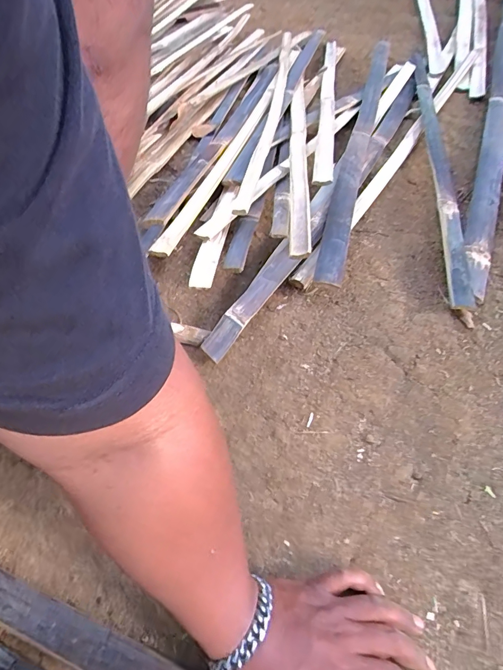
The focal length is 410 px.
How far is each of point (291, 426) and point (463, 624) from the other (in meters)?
0.226

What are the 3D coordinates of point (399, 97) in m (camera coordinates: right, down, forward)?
(0.314, -0.504, 0.871)

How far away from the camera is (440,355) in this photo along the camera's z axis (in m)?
0.500

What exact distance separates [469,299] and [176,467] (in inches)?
18.17

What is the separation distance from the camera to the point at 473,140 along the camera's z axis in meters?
0.786

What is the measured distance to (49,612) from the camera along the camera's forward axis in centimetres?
36.2

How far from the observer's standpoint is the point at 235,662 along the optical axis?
294 millimetres

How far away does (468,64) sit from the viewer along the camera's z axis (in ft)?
3.033

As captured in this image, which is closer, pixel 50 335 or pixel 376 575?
pixel 50 335

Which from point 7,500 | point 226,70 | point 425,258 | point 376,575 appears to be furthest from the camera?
point 226,70

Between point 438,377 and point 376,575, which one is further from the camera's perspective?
point 438,377

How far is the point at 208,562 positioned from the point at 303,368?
0.956 ft

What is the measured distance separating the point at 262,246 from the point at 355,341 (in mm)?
230

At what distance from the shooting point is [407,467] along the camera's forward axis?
42.4 centimetres

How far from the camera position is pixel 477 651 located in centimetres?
33.9

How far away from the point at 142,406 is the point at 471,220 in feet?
2.087

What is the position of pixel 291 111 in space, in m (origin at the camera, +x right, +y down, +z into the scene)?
(0.081, -0.452, 0.829)

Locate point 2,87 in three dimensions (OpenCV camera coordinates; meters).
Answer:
(-0.067, -0.066, 0.110)

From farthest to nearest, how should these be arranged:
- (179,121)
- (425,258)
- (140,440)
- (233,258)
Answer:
(179,121)
(425,258)
(233,258)
(140,440)

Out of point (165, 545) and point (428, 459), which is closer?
point (165, 545)

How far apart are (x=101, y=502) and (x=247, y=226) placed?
1.483 feet

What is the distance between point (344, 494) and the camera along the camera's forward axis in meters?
0.418

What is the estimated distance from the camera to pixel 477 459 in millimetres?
423
